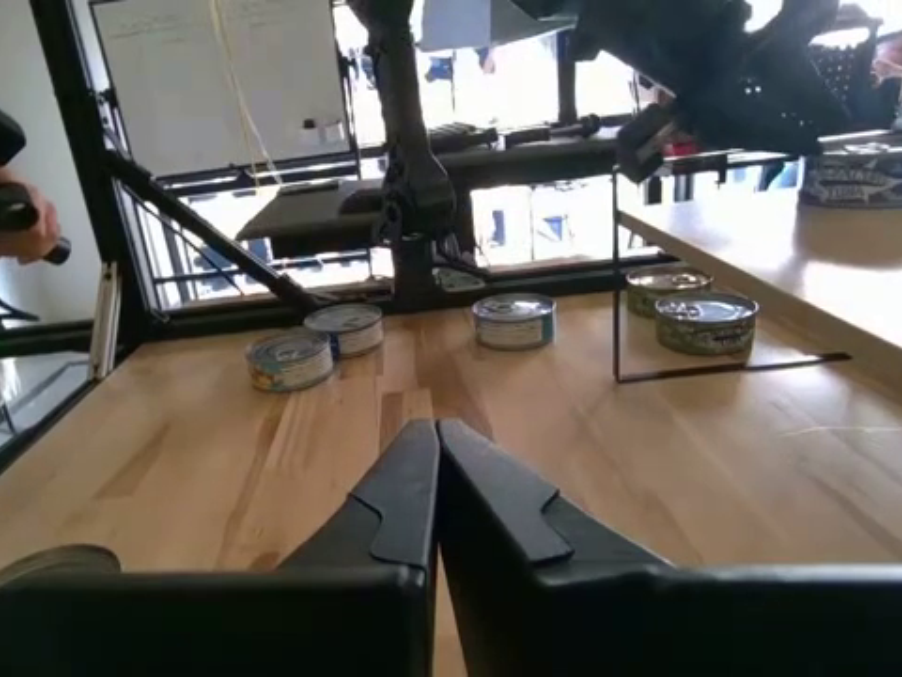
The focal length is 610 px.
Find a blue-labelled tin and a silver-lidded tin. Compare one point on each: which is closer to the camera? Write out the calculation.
Blue-labelled tin: pixel (887, 172), depth ≈ 36.7 cm
Silver-lidded tin: pixel (512, 316), depth ≈ 60.9 cm
Comparison: 36.7 < 60.9
Answer: blue-labelled tin
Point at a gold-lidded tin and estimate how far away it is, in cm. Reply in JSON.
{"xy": [658, 281], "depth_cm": 65.4}
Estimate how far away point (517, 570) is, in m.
0.061
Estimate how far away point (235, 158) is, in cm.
231.6
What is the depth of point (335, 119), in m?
2.174
